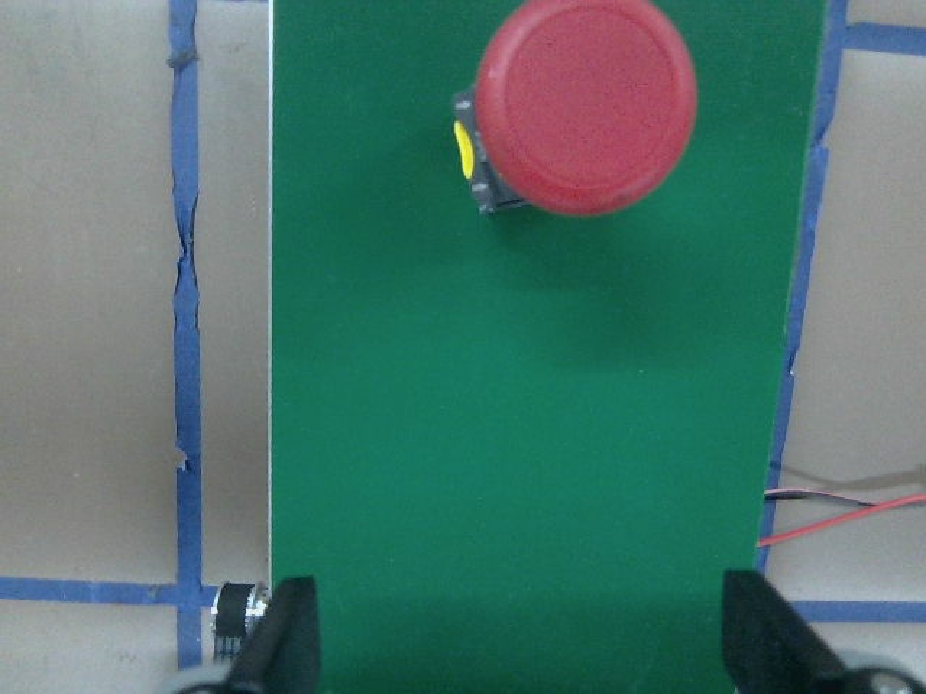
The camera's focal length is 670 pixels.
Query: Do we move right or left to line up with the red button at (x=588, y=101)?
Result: right
